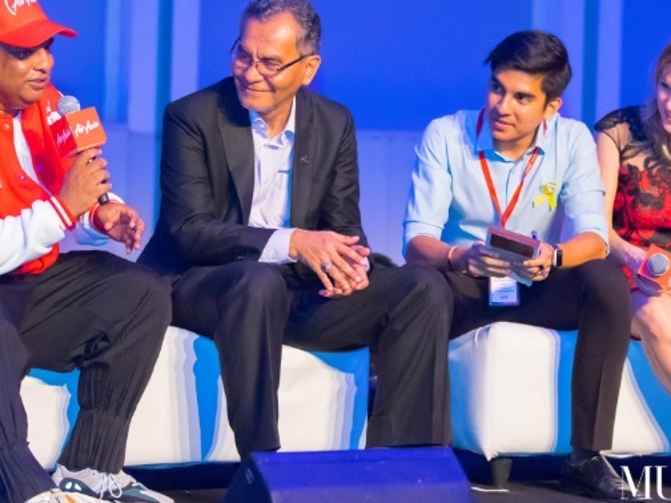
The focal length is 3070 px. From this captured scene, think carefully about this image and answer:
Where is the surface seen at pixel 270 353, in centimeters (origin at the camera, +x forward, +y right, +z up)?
(645, -14, -21)

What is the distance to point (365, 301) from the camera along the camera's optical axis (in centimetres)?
685

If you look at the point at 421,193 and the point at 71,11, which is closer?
the point at 421,193

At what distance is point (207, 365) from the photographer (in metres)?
6.81

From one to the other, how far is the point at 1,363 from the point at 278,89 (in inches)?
54.8

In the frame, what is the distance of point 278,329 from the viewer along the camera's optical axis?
259 inches

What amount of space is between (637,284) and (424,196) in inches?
23.1

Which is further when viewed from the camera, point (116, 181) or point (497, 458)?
point (116, 181)

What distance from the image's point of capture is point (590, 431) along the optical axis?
704 centimetres

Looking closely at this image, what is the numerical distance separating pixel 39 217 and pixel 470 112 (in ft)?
6.48

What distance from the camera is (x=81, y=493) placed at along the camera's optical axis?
20.9 ft

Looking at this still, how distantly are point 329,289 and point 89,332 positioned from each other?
60 cm

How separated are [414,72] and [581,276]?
17.5 feet

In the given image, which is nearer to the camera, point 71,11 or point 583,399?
point 583,399

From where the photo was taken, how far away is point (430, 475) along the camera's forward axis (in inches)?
188

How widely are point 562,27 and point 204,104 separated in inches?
205

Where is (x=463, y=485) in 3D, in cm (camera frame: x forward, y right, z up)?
(478, 20, -36)

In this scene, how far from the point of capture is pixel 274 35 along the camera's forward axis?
22.8 ft

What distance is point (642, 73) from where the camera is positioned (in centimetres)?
1276

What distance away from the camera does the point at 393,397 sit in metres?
6.73

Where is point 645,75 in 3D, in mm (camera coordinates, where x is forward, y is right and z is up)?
(12781, 1293, 737)
